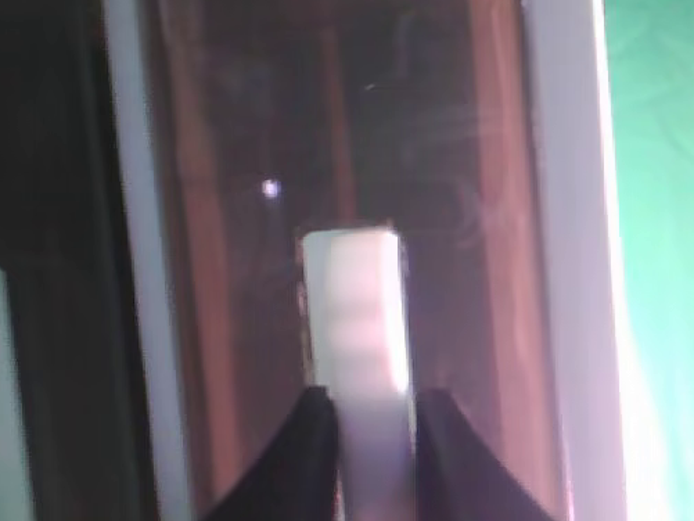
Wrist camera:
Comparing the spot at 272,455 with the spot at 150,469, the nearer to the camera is the spot at 272,455.
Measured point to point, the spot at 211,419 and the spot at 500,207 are 3 inches apart.
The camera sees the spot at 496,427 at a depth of 6 inches.
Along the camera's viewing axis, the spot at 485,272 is 6 inches out.
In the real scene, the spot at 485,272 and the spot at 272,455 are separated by 3 inches, point to point.
